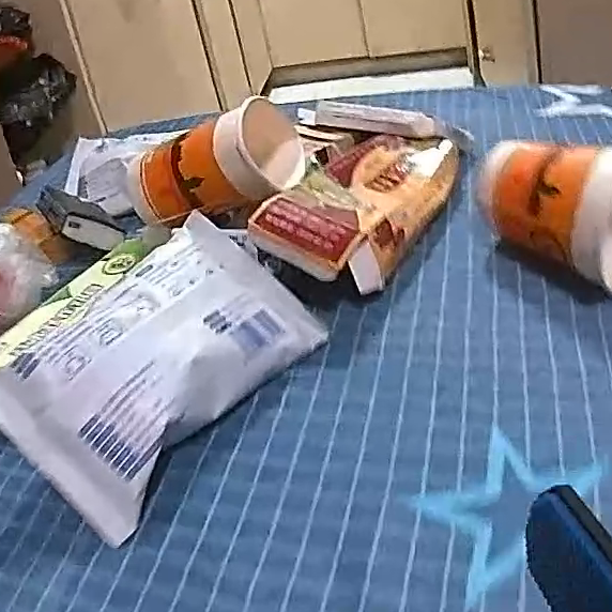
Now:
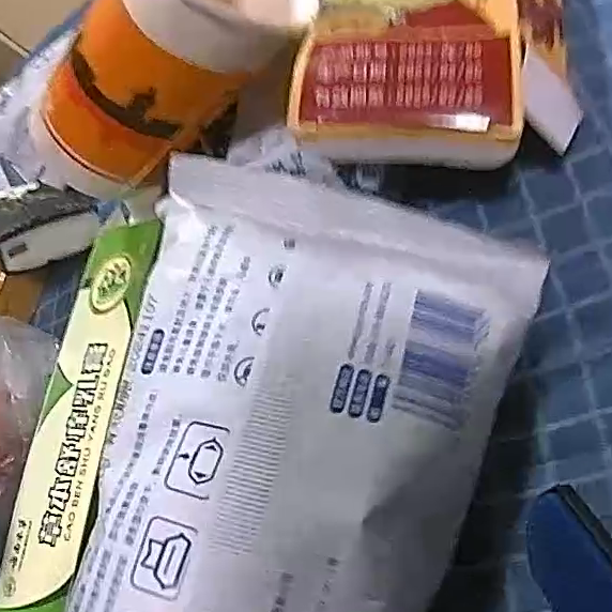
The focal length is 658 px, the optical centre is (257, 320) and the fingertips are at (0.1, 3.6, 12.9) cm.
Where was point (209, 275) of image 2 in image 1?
[181, 259]
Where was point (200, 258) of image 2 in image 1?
[181, 252]
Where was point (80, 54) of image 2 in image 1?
[180, 145]
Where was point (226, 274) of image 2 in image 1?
[189, 261]
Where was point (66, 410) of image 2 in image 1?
[61, 306]
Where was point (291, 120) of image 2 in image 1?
[250, 221]
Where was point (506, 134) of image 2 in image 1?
[332, 265]
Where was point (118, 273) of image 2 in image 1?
[126, 260]
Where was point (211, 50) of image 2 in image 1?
[238, 178]
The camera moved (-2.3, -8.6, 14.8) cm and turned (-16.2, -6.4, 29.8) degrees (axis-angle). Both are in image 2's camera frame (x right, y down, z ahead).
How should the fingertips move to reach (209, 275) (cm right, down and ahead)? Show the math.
Match in image 1: (181, 259)
Lens distortion: small
Without the rotation = (181, 259) rotated by (16.2, 6.4, -29.8) degrees = (179, 102)
Disparity in y = 102 - 275 = -173 px
Pixels from centre = 102 - 320 = -218 px
Depth = (focal length × move down - pixels from centre × move ahead) / disparity = (658 × (-8.6) - (-218) × 14.8) / (-173) = (-5658.8 - (-3226.4)) / (-173) = -2432.4 / (-173) = 14.1 cm
Right of the camera = (x - centre x) × depth / focal length = (209 - 257) × 14.1 / 658 = -1.0 cm
Down from the camera = (y - centre y) × depth / focal length = (275 - 320) × 14.1 / 658 = -1.0 cm
From the fingertips = (right, down, depth) - fingertips = (-1.0, -1.0, 14.1) - (0.1, 3.6, 12.9) = (-1.1, -4.6, 1.2) cm
Would closing now pinch that exact spot? no
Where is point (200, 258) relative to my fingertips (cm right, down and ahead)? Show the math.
Match in image 1: (181, 252)
Lens distortion: small
Without the rotation = (181, 252) rotated by (16.2, 6.4, -29.8) degrees = (175, 95)
Disparity in y = 95 - 258 = -163 px
Pixels from centre = 95 - 320 = -225 px
Depth = (focal length × move down - pixels from centre × move ahead) / disparity = (658 × (-8.6) - (-225) × 14.8) / (-163) = (-5658.8 - (-3330)) / (-163) = -2328.8 / (-163) = 14.3 cm
Right of the camera = (x - centre x) × depth / focal length = (200 - 257) × 14.3 / 658 = -1.2 cm
Down from the camera = (y - centre y) × depth / focal length = (258 - 320) × 14.3 / 658 = -1.3 cm
From the fingertips = (right, down, depth) - fingertips = (-1.2, -1.3, 14.3) - (0.1, 3.6, 12.9) = (-1.3, -4.9, 1.4) cm
Would closing now pinch that exact spot? no
